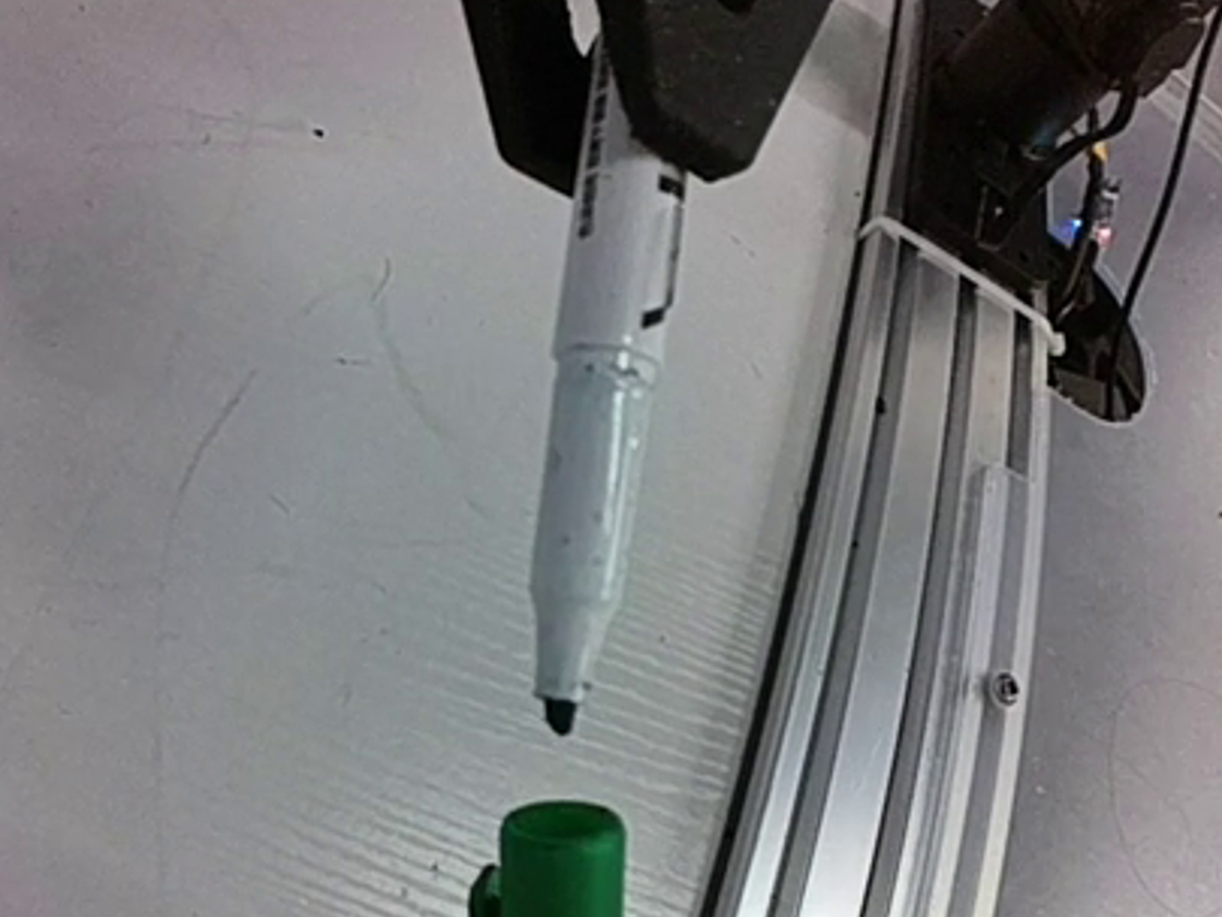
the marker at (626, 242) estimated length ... 5 centimeters
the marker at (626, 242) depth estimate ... 8 centimeters
